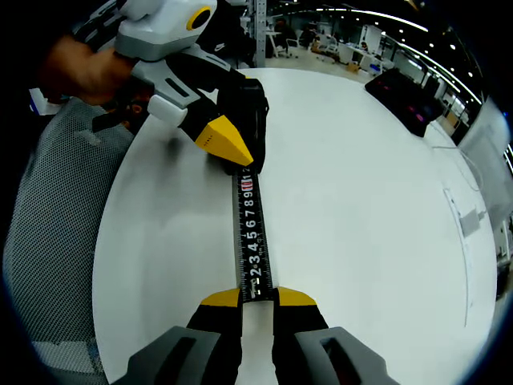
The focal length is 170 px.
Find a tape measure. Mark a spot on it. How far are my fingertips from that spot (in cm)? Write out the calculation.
Where the fingertips would meet: pixel (263, 281), depth: about 12.5 cm
Tape measure: pixel (253, 253), depth: about 12.0 cm
Forward = object depth - fingertip depth = 12.0 - 12.5 = -0.5 cm
Right of the fingertips: about -0.8 cm
Down from the fingertips: about -2.6 cm
Total distance = sqrt(forward^2 + right^2 + down^2) = sqrt((-0.5)^2 + (-0.8)^2 + (-2.6)^2) = 2.8 cm
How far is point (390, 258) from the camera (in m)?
0.131
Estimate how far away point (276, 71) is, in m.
0.344
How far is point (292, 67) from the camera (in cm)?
210.4
